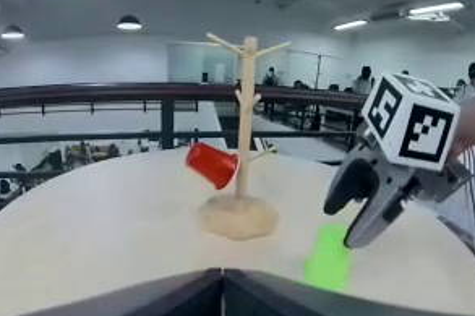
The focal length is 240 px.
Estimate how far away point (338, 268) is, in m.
0.302
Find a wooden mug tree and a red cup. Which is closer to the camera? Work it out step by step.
Wooden mug tree: at (243, 216), depth ≈ 47.1 cm
Red cup: at (214, 164), depth ≈ 42.0 cm
Compare the depths: 42.0 < 47.1
Closer to the camera: red cup
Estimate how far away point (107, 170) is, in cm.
68.2
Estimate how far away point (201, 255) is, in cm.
37.6
